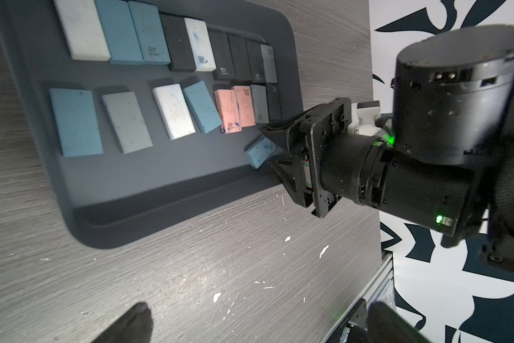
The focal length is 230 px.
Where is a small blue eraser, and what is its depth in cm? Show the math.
Location: (113, 9)
Opposite edges: (104, 33), (134, 25)
Apparent size = √((134 - 104)² + (33 - 25)²) = 31 px
Actual size ≈ 2.4 cm
Distance from the camera = focal length · actual size / apparent size = 230 · 2.4 / 31 = 17.8 cm
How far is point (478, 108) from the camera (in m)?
0.113
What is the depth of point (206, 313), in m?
0.260
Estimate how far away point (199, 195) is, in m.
0.248
